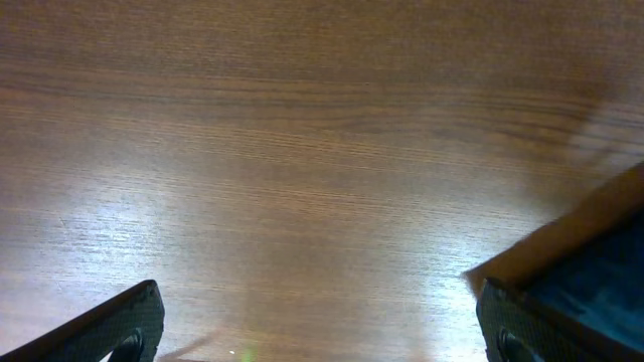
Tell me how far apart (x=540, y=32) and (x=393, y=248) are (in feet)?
0.66

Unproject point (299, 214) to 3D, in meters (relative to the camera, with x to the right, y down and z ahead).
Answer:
(-0.020, 0.029, 0.288)

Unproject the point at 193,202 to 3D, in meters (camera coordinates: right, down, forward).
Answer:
(-0.113, 0.019, 0.287)

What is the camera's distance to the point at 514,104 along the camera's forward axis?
0.25 m

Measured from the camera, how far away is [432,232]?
0.29 m

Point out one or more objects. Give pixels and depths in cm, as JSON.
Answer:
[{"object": "navy shorts", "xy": [604, 266], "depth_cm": 28.2}]

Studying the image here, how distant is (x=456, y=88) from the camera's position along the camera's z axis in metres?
0.24

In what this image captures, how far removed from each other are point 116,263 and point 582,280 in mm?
435

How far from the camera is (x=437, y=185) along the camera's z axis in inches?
10.78

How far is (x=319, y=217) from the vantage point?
0.947 ft

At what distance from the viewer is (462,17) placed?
225mm

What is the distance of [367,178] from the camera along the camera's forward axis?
10.75 inches

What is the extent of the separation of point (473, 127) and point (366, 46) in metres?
0.10

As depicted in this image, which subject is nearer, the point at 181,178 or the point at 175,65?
the point at 175,65

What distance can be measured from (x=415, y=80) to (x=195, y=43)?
163 millimetres

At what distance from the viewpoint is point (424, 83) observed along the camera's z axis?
0.796ft

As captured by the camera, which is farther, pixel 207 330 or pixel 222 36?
pixel 207 330

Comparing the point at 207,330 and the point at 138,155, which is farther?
the point at 207,330
